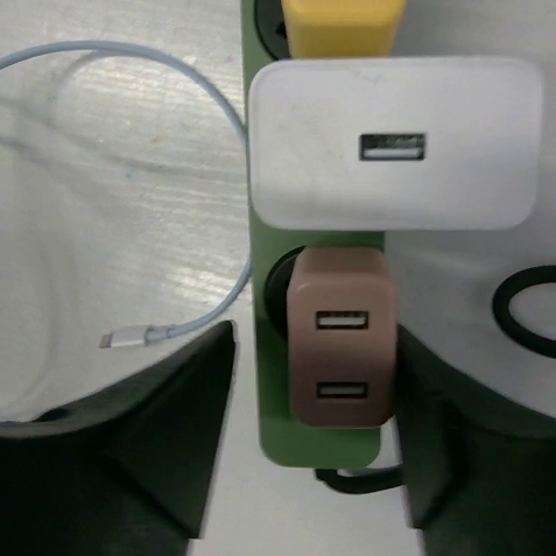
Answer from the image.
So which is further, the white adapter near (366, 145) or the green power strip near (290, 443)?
the green power strip
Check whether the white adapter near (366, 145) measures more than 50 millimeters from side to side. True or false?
false
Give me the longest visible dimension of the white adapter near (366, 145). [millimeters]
53 millimeters
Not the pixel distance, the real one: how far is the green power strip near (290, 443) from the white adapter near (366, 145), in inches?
4.7 inches
